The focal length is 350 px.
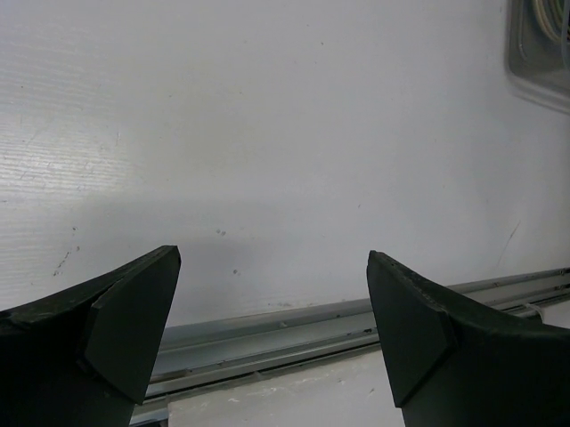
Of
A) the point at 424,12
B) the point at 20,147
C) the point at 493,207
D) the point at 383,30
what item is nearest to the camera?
the point at 20,147

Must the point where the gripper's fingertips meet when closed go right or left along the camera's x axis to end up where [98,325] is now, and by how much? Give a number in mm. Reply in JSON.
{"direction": "left", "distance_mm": 41}

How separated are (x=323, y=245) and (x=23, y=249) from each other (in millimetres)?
264

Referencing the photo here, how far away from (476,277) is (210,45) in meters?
0.467

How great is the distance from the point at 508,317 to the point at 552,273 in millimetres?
702

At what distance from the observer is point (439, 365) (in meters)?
0.079

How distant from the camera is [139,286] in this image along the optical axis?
0.111 meters

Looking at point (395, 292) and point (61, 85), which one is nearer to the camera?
point (395, 292)

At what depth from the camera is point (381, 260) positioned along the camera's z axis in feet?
0.417

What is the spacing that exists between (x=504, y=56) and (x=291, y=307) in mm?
483

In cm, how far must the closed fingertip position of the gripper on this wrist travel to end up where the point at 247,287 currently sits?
19.9

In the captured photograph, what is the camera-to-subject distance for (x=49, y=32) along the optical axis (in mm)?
252

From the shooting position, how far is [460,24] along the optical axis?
46.2cm

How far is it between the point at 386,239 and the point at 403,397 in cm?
33.1

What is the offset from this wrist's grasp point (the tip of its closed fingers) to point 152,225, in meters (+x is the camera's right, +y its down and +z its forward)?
(-0.105, -0.009, 0.144)

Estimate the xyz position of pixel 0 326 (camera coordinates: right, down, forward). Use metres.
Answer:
(-0.054, 0.021, 0.066)

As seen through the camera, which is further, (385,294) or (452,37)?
(452,37)

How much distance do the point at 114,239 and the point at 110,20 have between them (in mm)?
173

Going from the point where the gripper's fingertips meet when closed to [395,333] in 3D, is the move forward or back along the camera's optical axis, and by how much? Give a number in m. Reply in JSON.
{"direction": "back", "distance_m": 0.040}

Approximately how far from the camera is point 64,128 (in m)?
0.260

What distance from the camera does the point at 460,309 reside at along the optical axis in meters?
0.082

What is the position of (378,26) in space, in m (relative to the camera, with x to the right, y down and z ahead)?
(0.107, -0.218, 0.397)

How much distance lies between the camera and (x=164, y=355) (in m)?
0.309

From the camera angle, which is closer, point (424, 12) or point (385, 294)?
point (385, 294)

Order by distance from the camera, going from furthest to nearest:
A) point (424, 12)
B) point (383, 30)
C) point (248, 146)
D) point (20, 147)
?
1. point (424, 12)
2. point (383, 30)
3. point (248, 146)
4. point (20, 147)

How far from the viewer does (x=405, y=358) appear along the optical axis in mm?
100

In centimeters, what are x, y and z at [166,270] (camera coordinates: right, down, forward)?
(-4.6, 2.1, 13.6)
